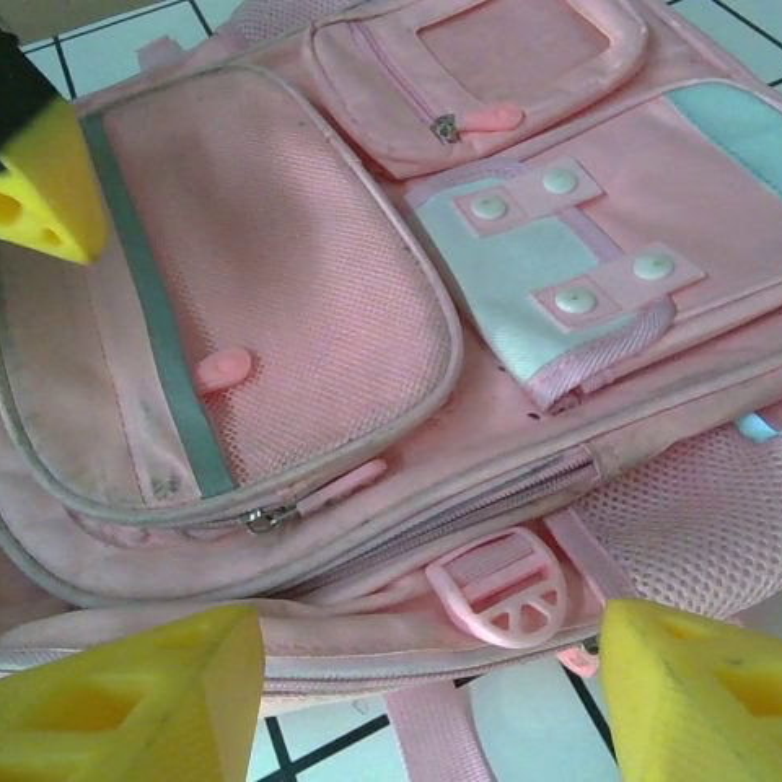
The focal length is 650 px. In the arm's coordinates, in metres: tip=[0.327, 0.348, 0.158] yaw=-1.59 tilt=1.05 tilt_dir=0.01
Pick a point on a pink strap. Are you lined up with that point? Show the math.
Pink strap: pixel (430, 716)
Where the gripper would land, going straight down: (446, 740)
Offset right in the image ≈ -0.005 m
Offset up in the image ≈ 0.008 m
Image right, in the arm's axes = (cos(yaw), sin(yaw)) = (cos(-1.59), sin(-1.59)) = (-0.019, -1.000)
Image up, in the arm's axes = (-sin(yaw), cos(yaw)) = (1.000, -0.019)
Move = offset right × image right + offset up × image up = -0.005 × (-0.019, -1.000) + 0.008 × (1.000, -0.019) = (0.008, 0.005) m
Target = tip + move = (0.327, 0.348) + (0.008, 0.005) = (0.335, 0.353) m
Distance to move = √(0.008² + 0.005²) = 0.009 m
Lined up (within 0.02 m)? 0.009 < 0.02, so yes
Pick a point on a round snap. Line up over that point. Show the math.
Round snap: pixel (571, 300)
Where the gripper would land, going straight down: (446, 740)
Offset right in the image ≈ 0.049 m
Offset up in the image ≈ 0.131 m
Image right, in the arm's axes = (cos(yaw), sin(yaw)) = (cos(-1.59), sin(-1.59)) = (-0.019, -1.000)
Image up, in the arm's axes = (-sin(yaw), cos(yaw)) = (1.000, -0.019)
Move = offset right × image right + offset up × image up = 0.049 × (-0.019, -1.000) + 0.131 × (1.000, -0.019) = (0.130, -0.051) m
Target = tip + move = (0.327, 0.348) + (0.130, -0.051) = (0.457, 0.297) m
Distance to move = √(0.130² + (-0.051)²) = 0.140 m
Lined up already (within 0.02 m)? 0.140 ≥ 0.02, so no
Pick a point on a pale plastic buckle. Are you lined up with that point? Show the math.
Pale plastic buckle: pixel (520, 619)
Where the gripper would land, going straight down: (446, 740)
Offset right in the image ≈ 0.022 m
Offset up in the image ≈ 0.023 m
Image right, in the arm's axes = (cos(yaw), sin(yaw)) = (cos(-1.59), sin(-1.59)) = (-0.019, -1.000)
Image up, in the arm's axes = (-sin(yaw), cos(yaw)) = (1.000, -0.019)
Move = offset right × image right + offset up × image up = 0.022 × (-0.019, -1.000) + 0.023 × (1.000, -0.019) = (0.023, -0.022) m
Target = tip + move = (0.327, 0.348) + (0.023, -0.022) = (0.350, 0.326) m
Distance to move = √(0.023² + (-0.022)²) = 0.032 m
Lined up (within 0.02 m)? 0.032 ≥ 0.02, so no
